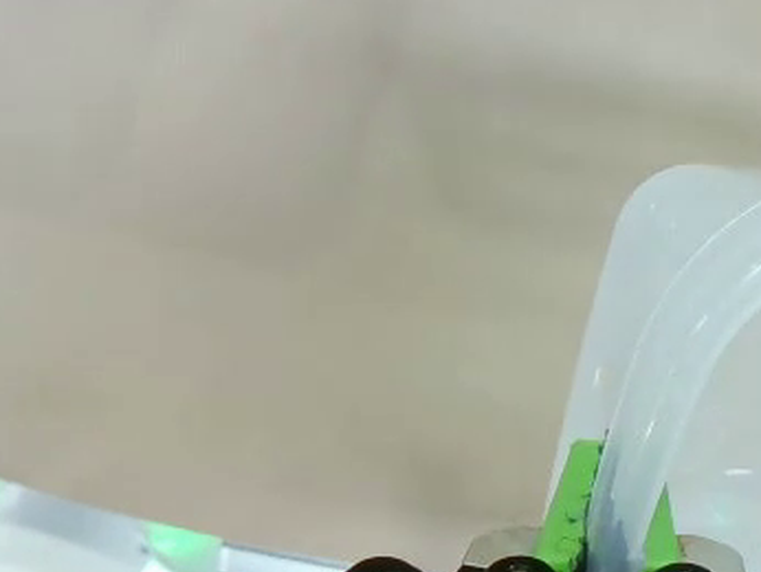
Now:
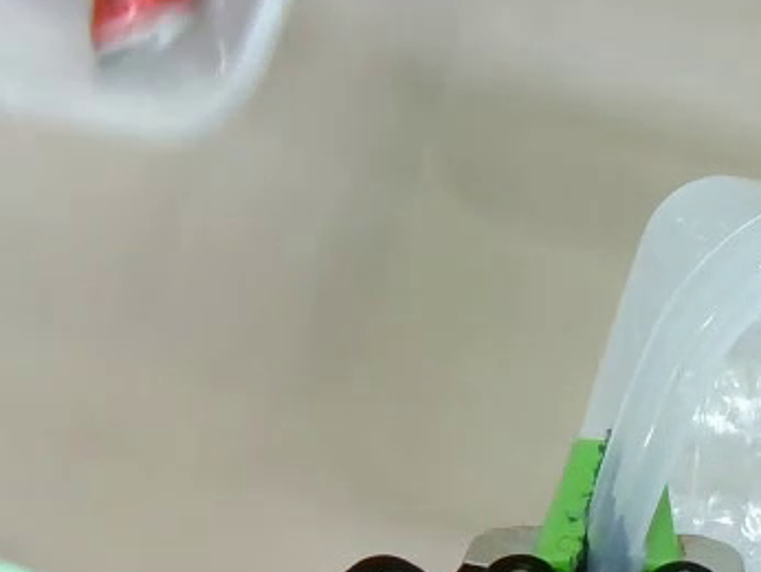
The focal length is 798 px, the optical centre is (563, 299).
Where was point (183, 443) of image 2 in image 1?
[149, 317]
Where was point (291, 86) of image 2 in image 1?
out of view
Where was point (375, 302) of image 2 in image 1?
[357, 154]
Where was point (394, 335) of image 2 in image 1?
[378, 190]
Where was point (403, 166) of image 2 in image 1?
[389, 6]
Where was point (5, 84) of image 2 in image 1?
out of view
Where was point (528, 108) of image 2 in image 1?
out of view
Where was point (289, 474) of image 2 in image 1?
[262, 348]
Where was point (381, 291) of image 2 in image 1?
[364, 141]
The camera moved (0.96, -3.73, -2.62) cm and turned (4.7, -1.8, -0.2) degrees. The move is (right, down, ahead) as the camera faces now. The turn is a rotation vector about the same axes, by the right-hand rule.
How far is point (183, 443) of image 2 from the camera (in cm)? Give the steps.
Same point in image 1: (149, 317)
Lens distortion: too large to triangulate
Estimated depth ≈ 37.0 cm
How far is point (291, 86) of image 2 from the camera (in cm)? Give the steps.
Same point in image 1: out of view, so can't triangulate
Estimated depth ≈ 33.6 cm
